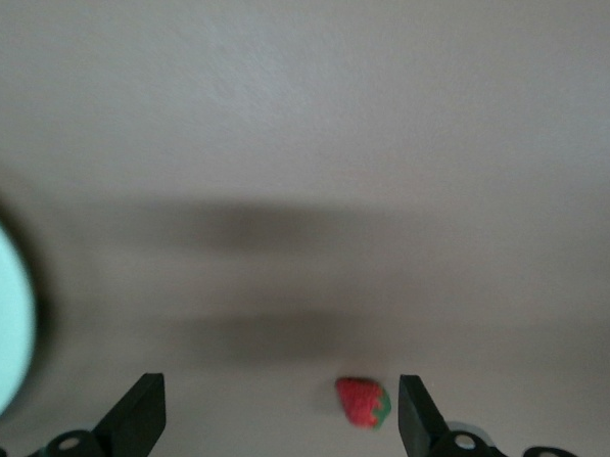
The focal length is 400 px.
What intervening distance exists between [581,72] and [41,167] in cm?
34.0

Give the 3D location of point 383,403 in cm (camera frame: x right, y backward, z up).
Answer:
(5.4, -26.6, -11.9)

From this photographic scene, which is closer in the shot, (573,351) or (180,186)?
(180,186)

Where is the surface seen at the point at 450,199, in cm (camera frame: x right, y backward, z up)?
(9.6, -26.1, 1.9)

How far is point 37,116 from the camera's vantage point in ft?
0.74

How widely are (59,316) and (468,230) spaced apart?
272 mm

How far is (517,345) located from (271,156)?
0.735ft

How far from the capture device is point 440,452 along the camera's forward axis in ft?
0.33

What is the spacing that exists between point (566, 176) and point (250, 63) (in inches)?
8.68

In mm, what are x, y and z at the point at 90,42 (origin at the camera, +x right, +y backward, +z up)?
(-120, -222, 104)

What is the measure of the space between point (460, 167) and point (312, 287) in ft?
0.41

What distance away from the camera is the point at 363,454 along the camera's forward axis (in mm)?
292

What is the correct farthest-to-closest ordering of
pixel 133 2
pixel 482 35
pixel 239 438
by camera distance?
pixel 239 438, pixel 482 35, pixel 133 2

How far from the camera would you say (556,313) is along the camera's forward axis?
286 mm

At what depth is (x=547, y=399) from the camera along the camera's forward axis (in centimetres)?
30.0

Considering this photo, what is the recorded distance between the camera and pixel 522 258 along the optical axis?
0.27 meters

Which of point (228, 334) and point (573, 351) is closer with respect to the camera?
point (228, 334)

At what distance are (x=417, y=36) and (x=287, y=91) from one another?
0.09 metres

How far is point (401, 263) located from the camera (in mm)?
266

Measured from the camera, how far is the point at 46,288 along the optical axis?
24.5cm

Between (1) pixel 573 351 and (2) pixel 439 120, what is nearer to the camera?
(2) pixel 439 120

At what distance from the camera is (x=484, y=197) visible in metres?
0.26

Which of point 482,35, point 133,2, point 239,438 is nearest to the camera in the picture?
point 133,2
